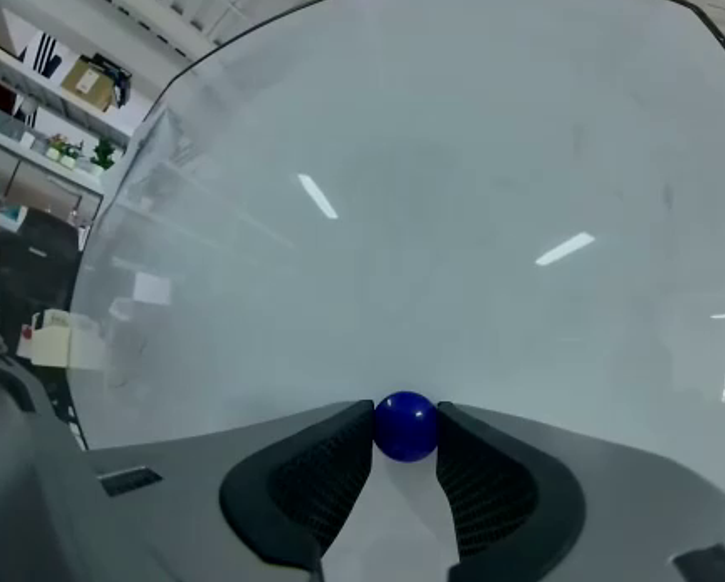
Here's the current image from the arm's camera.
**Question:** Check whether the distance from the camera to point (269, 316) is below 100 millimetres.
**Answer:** No

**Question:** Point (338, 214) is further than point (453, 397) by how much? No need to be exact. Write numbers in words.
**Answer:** Fifty millimetres

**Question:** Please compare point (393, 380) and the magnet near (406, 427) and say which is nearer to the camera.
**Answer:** The magnet near (406, 427)

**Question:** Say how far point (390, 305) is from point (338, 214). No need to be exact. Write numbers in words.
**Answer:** Seventy-four millimetres

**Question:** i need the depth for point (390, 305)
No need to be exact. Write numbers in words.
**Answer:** One hundred forty-three millimetres

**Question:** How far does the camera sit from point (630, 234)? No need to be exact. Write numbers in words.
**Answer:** Ninety millimetres

